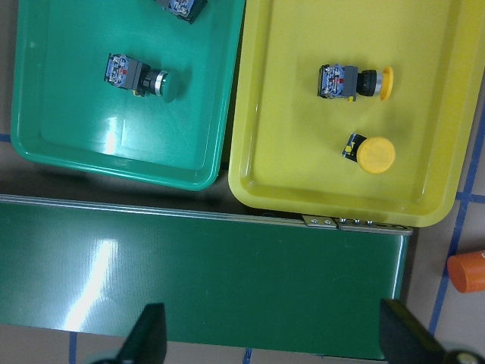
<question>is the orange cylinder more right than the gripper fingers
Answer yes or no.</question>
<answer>Yes.</answer>
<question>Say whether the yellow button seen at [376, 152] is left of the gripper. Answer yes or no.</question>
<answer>No.</answer>
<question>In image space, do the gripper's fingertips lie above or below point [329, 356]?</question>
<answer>Above.</answer>
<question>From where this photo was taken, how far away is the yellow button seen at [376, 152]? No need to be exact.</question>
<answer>355 mm.</answer>
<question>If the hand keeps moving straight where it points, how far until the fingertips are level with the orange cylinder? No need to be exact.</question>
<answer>253 mm.</answer>
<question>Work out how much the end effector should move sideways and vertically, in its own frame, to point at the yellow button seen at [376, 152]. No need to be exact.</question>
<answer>Right by 121 mm and up by 70 mm.</answer>
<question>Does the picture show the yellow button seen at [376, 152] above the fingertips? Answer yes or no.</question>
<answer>Yes.</answer>
